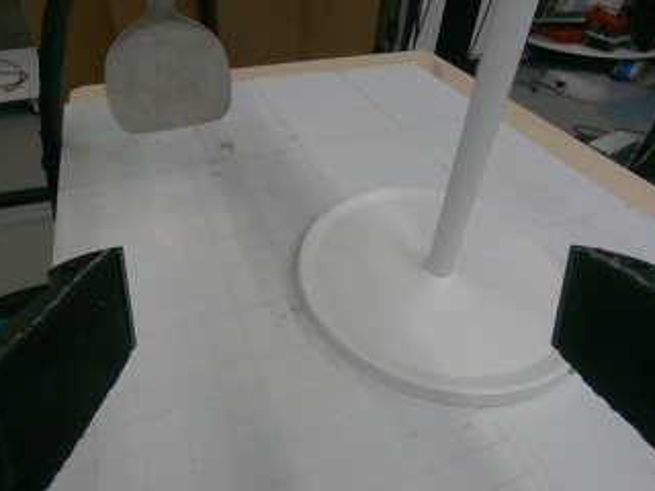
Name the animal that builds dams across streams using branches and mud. The beaver
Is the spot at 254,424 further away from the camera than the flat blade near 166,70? no
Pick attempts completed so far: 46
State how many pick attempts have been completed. 46 pick attempts
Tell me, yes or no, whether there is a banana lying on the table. No, there isn't.
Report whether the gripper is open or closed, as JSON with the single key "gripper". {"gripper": "open"}
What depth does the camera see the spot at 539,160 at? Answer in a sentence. The depth is 491 mm.
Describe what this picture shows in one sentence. Two dark gripper fingers frame a white-topped table with a white pole on a round base, while a flat metal spatula-like blade hangs near the far left side.
